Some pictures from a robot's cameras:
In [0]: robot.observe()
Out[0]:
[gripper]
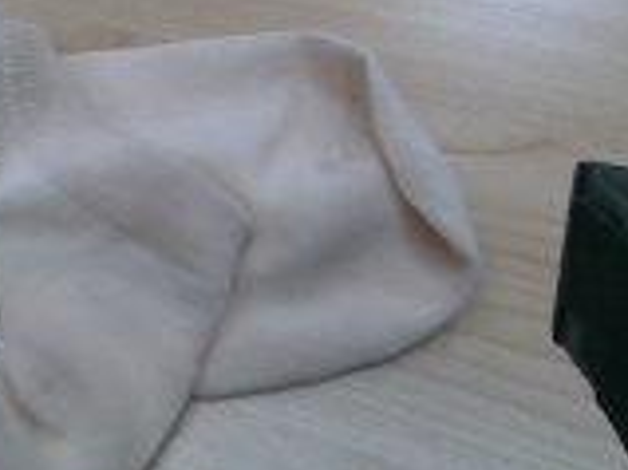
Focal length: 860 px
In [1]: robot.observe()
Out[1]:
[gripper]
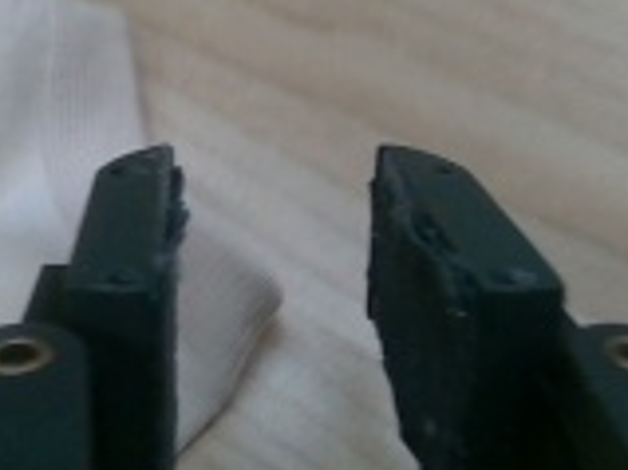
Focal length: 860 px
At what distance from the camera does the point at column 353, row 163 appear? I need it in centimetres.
14.8 centimeters

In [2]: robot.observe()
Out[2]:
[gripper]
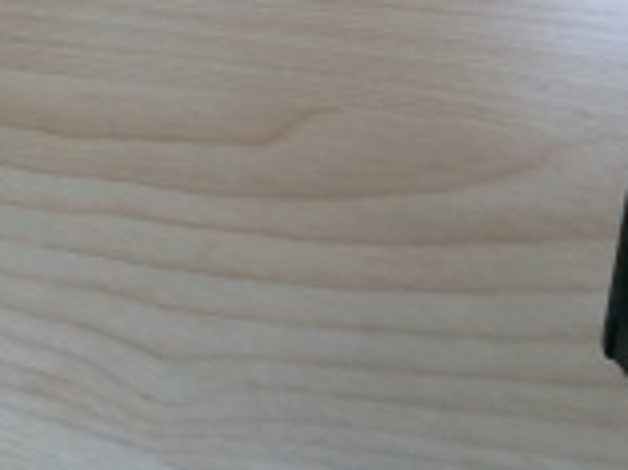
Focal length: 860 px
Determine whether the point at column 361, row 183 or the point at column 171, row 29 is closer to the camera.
The point at column 361, row 183

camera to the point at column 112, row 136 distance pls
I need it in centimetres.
19.3 centimeters

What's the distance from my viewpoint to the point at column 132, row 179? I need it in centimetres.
18.4 centimeters

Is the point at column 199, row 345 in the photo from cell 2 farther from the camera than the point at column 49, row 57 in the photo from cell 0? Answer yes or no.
No

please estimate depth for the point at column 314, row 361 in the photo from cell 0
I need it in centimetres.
16.4 centimeters

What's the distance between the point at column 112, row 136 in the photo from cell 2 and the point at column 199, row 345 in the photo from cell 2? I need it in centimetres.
6.1 centimeters

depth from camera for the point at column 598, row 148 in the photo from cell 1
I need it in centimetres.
15.2 centimeters

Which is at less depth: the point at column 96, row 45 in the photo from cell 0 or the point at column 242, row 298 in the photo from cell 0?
The point at column 242, row 298 in the photo from cell 0

